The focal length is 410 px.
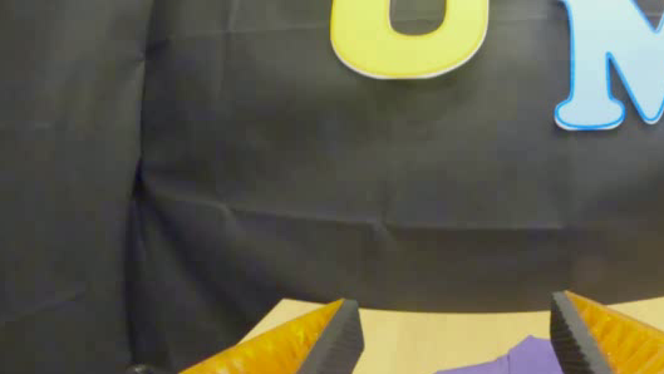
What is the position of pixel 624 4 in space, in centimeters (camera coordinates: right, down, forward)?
(27.4, -19.7, 27.1)

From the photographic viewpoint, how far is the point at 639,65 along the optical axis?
281mm

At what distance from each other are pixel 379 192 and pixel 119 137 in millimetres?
323

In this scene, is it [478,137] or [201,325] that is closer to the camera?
[478,137]

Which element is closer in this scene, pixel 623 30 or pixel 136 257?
pixel 623 30

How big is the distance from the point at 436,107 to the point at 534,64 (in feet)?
0.352

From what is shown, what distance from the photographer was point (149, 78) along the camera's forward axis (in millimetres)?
458

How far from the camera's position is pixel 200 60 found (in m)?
0.433

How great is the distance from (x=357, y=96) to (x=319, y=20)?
0.101m

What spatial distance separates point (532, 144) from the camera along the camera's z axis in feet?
1.135

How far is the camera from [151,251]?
0.500 metres

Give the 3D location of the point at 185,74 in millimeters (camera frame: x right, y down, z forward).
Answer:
(-183, -138, 442)

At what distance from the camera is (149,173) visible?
1.578 ft

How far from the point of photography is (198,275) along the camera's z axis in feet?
1.627

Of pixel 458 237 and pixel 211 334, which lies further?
pixel 211 334

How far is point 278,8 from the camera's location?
1.287 feet

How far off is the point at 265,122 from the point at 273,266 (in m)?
0.184

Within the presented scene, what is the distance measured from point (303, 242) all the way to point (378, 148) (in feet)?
0.475

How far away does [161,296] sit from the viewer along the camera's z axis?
52.4 centimetres

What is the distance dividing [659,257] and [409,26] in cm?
39.0

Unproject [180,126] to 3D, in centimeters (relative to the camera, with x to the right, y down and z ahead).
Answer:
(-18.6, -7.2, 45.6)
